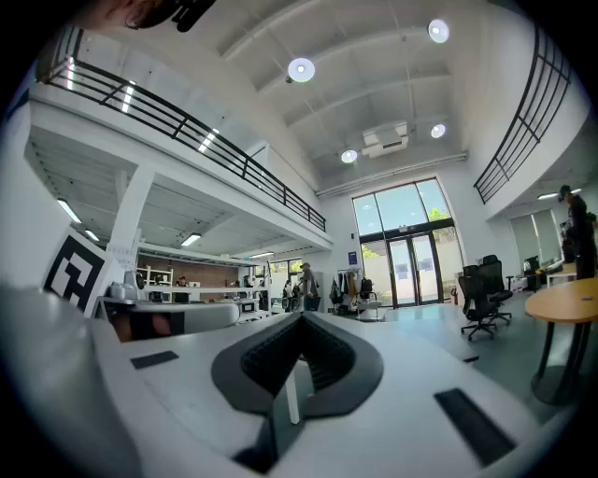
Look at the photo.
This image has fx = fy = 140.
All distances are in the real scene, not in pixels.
| the spot at pixel (x=293, y=234) → the spot at pixel (x=286, y=116) length | 3.94 m |
| less depth (the spot at pixel (x=291, y=254) vs the spot at pixel (x=293, y=146)) | The spot at pixel (x=293, y=146) |
| the spot at pixel (x=293, y=234) depth estimate | 3.45 m |
| the spot at pixel (x=286, y=116) vs the spot at pixel (x=304, y=176) nearer | The spot at pixel (x=286, y=116) |
| distance between the spot at pixel (x=293, y=146) and the spot at pixel (x=304, y=176) | 1.20 m |
| point-to-point distance the spot at pixel (x=424, y=195)–the spot at pixel (x=291, y=254) | 6.05 m |
